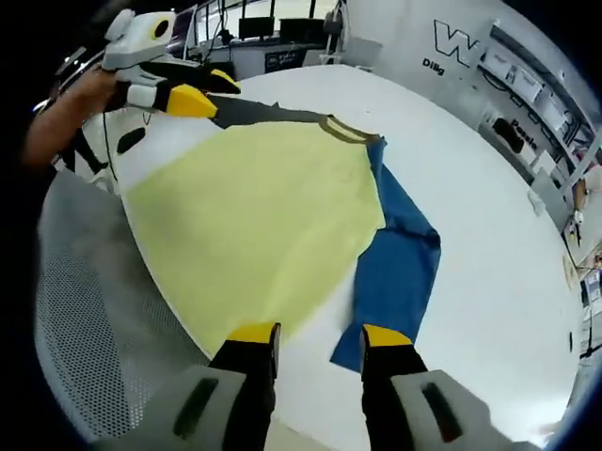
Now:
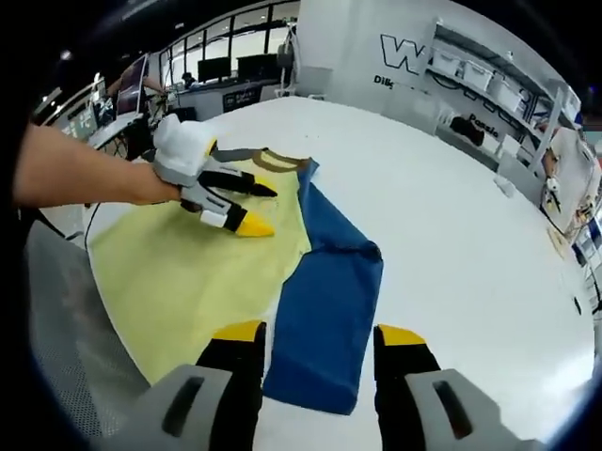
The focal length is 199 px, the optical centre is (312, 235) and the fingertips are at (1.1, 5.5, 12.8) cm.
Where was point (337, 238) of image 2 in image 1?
[407, 220]
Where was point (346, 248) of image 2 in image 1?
[413, 232]
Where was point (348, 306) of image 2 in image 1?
[411, 286]
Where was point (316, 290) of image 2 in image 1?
[388, 266]
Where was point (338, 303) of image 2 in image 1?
[404, 280]
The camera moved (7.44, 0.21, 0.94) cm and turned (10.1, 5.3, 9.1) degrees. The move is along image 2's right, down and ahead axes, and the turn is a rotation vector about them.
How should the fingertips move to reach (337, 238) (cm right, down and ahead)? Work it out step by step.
Match in image 1: (407, 220)
Lens distortion: too large to triangulate
Estimated depth ≈ 26.2 cm
Right of the camera = (x − centre x) × depth ÷ focal length = (337 − 312) × 26.2 ÷ 199 = 3.3 cm
Down from the camera = (y − centre y) × depth ÷ focal length = (238 − 235) × 26.2 ÷ 199 = 0.4 cm
Offset = (right, down, depth) − fingertips = (3.3, 0.4, 26.2) − (1.1, 5.5, 12.8) = (2.2, -5.1, 13.4) cm
Would closing now pinch that exact spot? no
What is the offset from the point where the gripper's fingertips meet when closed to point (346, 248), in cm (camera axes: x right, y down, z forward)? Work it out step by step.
Match in image 1: (413, 232)
Lens distortion: too large to triangulate
Estimated depth ≈ 25.4 cm
Right of the camera = (x − centre x) × depth ÷ focal length = (346 − 312) × 25.4 ÷ 199 = 4.3 cm
Down from the camera = (y − centre y) × depth ÷ focal length = (248 − 235) × 25.4 ÷ 199 = 1.7 cm
Offset = (right, down, depth) − fingertips = (4.3, 1.7, 25.4) − (1.1, 5.5, 12.8) = (3.2, -3.8, 12.6) cm
Would closing now pinch that exact spot? no
